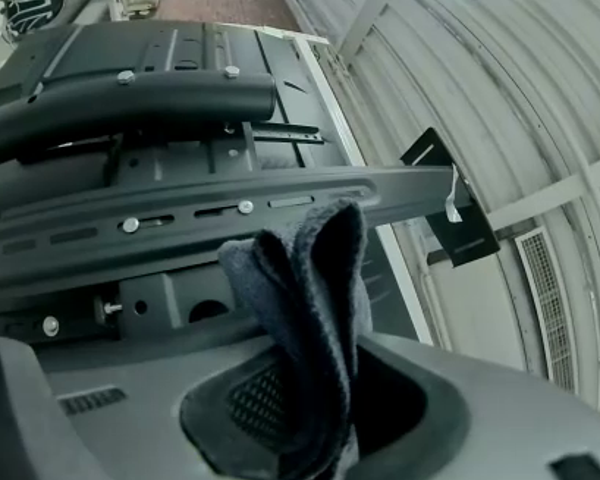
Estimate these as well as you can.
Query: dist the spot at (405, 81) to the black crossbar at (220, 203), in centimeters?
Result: 198.0cm
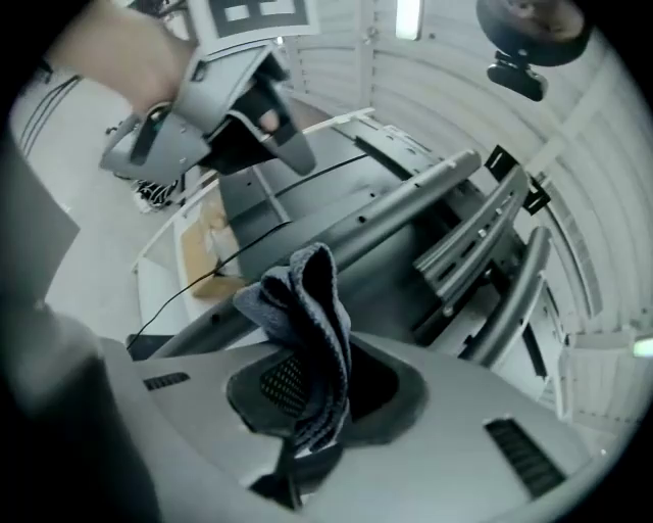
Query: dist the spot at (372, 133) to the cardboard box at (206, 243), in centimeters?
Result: 73.1cm
